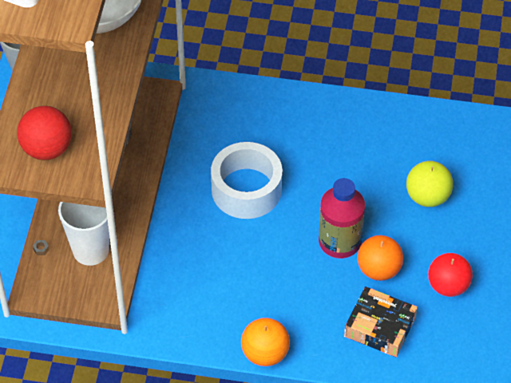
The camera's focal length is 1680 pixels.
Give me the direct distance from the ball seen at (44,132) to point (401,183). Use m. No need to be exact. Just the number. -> 0.6
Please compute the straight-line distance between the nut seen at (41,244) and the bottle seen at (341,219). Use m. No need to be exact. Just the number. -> 0.4
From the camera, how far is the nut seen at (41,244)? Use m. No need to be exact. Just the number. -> 2.3
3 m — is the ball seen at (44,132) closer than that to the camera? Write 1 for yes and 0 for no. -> 1
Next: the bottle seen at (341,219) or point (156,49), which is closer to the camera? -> bottle seen at (341,219)
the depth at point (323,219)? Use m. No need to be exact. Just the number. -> 2.3
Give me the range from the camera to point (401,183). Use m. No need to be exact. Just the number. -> 2.4
